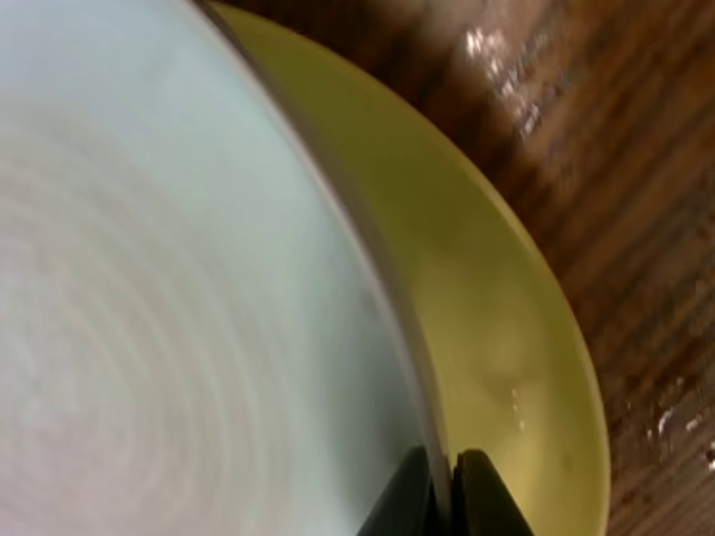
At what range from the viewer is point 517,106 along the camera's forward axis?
0.360 ft

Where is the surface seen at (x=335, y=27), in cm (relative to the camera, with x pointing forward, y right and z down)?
(11.6, -0.4, -4.5)

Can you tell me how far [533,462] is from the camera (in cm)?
12.8

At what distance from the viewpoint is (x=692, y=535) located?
0.420 ft

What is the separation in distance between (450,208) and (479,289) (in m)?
0.017

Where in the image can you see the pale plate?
(85, 296)

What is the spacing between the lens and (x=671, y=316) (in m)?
0.113

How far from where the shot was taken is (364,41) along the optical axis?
4.55 inches

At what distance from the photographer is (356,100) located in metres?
0.114

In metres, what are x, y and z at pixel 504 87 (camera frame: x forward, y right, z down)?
(0.109, 0.027, -0.033)

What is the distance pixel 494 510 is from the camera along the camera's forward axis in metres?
0.071

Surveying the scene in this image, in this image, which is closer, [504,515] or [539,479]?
[504,515]

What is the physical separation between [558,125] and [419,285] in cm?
4.0

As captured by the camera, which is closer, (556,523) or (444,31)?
(444,31)

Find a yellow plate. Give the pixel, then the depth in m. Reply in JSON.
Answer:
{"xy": [496, 335], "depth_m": 0.121}

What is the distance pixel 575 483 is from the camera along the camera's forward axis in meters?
0.128

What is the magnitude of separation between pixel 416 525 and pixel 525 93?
75mm

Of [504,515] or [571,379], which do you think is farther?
[571,379]

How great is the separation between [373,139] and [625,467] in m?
0.087
